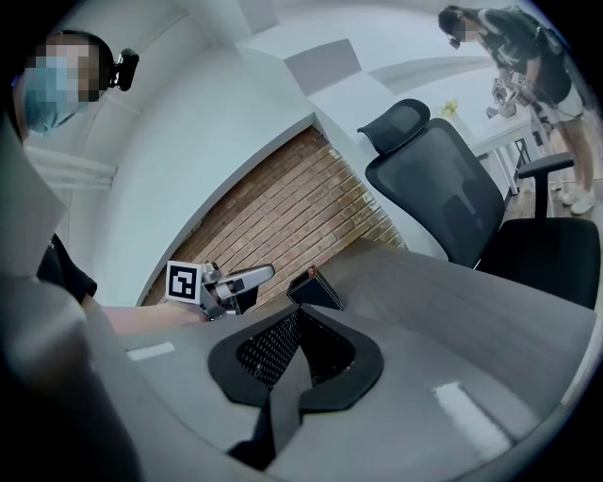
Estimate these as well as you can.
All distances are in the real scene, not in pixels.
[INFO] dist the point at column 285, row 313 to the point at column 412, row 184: 53.7 centimetres
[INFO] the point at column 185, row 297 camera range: 17.6 centimetres
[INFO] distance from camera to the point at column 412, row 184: 39.6 centimetres
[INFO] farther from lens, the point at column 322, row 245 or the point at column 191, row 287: the point at column 322, row 245
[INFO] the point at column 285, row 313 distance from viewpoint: 9.5 centimetres
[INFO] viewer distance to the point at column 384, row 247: 45.1 centimetres
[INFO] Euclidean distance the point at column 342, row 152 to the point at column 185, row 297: 84.7 centimetres
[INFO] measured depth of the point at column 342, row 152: 68.6 centimetres
